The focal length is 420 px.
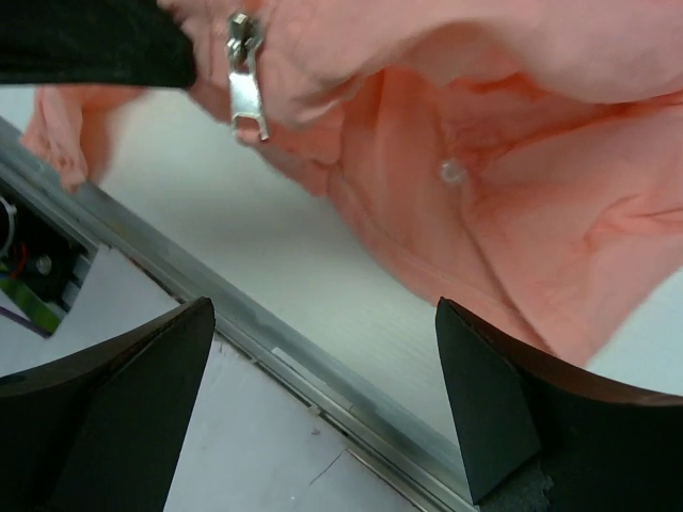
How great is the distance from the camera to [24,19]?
0.104 m

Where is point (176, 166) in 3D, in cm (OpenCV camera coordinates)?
(-14.2, -8.2, 35.8)

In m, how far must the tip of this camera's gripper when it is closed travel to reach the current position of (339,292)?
0.149

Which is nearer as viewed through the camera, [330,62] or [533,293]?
[330,62]

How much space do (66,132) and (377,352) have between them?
316mm

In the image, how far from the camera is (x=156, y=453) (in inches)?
4.16

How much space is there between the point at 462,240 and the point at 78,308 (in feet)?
1.181

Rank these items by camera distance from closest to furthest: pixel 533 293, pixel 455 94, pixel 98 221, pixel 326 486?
pixel 533 293, pixel 455 94, pixel 326 486, pixel 98 221

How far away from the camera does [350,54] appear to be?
0.097 metres

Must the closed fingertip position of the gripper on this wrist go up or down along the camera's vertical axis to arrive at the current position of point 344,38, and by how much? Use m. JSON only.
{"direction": "up", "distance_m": 0.068}

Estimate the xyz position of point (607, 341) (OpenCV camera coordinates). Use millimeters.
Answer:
(151, 45, 235)

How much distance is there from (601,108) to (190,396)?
9.84 inches

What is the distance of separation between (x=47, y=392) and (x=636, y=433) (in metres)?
0.085

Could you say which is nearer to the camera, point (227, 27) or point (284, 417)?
point (227, 27)

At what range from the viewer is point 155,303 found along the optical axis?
1.183ft

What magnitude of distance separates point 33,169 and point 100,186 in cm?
10.6

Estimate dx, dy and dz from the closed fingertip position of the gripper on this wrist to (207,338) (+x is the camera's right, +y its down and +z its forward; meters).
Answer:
(-0.040, 0.010, -0.005)

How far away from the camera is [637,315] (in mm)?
229

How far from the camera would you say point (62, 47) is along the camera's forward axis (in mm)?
108

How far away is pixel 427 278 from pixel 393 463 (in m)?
0.127

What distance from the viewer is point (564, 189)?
236mm

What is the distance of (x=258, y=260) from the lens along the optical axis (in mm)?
325

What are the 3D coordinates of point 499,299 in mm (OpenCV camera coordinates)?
(97, 23, 256)

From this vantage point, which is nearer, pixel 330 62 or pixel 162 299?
pixel 330 62

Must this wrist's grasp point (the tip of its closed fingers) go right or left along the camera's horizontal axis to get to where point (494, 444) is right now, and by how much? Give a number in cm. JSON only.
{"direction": "right", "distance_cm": 4.2}

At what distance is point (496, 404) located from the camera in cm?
9.4

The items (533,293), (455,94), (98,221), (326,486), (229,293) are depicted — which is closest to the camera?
(533,293)
